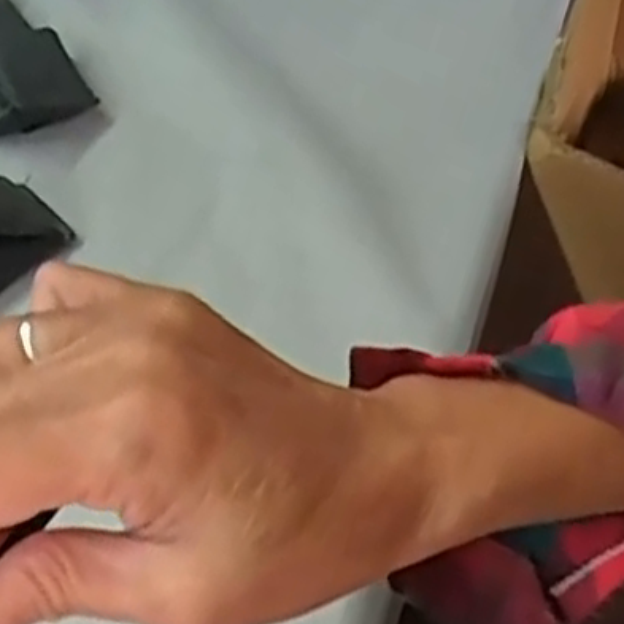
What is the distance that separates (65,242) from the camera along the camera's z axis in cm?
50.5

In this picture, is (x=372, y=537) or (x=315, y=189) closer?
(x=372, y=537)

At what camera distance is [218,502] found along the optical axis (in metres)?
0.237

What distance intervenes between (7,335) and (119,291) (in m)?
0.031

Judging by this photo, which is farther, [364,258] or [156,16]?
[156,16]

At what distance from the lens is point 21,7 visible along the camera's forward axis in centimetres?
57.6

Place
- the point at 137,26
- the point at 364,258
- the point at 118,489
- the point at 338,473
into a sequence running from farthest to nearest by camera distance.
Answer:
the point at 137,26 > the point at 364,258 > the point at 338,473 > the point at 118,489

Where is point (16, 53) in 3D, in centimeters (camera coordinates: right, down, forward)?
(-14.5, -12.7, 52.5)

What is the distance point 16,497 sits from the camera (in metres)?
0.227

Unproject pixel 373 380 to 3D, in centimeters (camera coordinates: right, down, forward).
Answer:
(1.7, 1.9, 30.0)

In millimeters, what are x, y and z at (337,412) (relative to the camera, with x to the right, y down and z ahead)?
(6, 25, 272)

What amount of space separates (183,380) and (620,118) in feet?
3.083

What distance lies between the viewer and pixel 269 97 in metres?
0.541

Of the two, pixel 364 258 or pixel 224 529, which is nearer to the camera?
pixel 224 529

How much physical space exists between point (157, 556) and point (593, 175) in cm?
33.3

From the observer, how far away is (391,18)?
0.563 meters

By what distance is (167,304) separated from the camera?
266 millimetres

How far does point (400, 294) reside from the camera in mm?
503

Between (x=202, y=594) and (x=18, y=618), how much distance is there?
0.137 feet

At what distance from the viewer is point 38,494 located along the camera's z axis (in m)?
0.227

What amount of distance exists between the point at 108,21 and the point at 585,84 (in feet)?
2.009

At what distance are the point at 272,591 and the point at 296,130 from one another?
12.13 inches

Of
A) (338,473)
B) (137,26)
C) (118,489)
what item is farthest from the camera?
(137,26)
